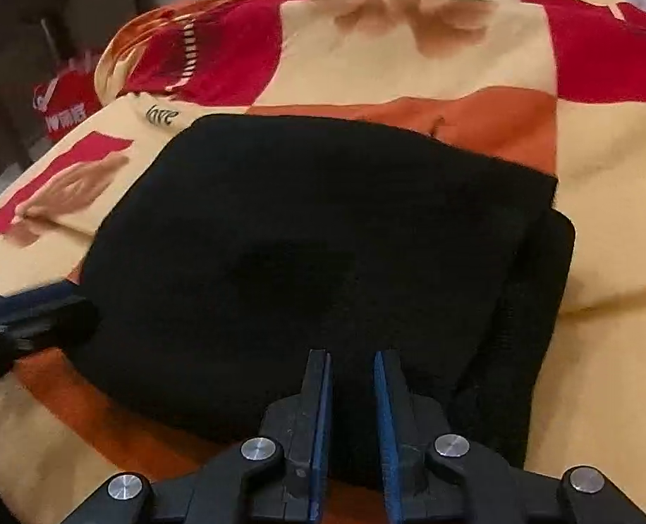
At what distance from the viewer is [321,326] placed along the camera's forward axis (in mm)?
131

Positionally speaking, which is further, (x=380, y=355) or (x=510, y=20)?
(x=510, y=20)

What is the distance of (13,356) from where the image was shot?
0.468 ft

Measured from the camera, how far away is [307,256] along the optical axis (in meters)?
0.143

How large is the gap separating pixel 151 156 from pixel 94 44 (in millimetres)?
2032

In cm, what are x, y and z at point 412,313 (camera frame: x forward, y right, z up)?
(12.7, 2.6, -1.6)

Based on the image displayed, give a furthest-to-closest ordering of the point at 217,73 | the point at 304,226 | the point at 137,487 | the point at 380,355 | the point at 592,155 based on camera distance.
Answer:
the point at 217,73
the point at 592,155
the point at 304,226
the point at 380,355
the point at 137,487

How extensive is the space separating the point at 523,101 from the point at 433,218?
0.622 feet

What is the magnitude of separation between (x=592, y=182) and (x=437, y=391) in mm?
187

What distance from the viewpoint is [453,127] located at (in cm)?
27.3

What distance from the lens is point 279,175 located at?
16.7 centimetres

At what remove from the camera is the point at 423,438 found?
0.262 ft

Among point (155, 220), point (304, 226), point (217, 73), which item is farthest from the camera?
point (217, 73)

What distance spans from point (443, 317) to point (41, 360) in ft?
0.691

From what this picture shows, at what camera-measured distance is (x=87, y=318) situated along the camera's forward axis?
0.171 metres

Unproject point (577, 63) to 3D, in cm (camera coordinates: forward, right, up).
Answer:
(26.1, 18.9, 14.9)

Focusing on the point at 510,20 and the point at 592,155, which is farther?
the point at 510,20

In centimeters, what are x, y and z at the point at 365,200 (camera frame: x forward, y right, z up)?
(14.7, 1.4, 2.1)

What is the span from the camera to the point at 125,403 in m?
0.159

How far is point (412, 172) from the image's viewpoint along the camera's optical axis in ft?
0.479

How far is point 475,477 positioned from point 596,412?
4.26 inches

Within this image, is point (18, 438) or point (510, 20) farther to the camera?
point (510, 20)

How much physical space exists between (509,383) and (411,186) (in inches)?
2.83
